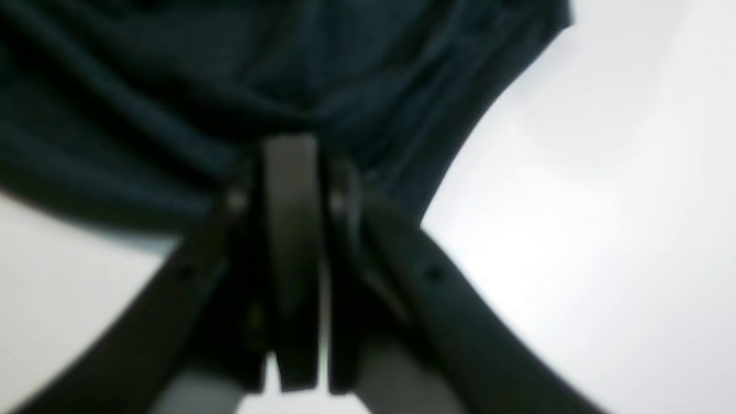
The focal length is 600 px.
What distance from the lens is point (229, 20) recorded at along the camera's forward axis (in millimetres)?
234

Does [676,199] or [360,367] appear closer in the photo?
[360,367]

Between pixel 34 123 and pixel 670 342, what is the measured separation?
0.901 ft

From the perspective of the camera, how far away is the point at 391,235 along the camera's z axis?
0.299ft

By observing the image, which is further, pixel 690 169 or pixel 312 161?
pixel 690 169

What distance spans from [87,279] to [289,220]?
12.0cm

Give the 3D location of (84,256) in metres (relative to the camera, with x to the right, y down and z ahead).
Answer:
(-0.092, 0.016, 0.186)

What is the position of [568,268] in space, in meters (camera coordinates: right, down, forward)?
(0.085, 0.027, 0.267)

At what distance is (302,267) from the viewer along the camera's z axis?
0.310 ft

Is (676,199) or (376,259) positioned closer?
(376,259)

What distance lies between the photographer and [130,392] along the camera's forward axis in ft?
0.193

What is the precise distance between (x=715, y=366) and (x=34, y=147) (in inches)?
11.74

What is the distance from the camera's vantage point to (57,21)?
204mm

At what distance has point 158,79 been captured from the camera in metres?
0.208

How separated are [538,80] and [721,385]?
16.2cm

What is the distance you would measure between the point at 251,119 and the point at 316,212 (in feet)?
0.430

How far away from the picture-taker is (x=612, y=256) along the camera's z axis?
281mm

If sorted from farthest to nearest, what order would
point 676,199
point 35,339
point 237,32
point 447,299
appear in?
point 676,199 → point 237,32 → point 35,339 → point 447,299

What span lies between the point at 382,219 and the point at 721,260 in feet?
0.902

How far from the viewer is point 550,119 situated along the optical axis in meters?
0.291

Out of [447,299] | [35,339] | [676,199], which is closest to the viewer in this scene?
[447,299]

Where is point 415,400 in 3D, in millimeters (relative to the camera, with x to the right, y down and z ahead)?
(6, 24, 76)

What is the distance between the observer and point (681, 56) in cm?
34.9
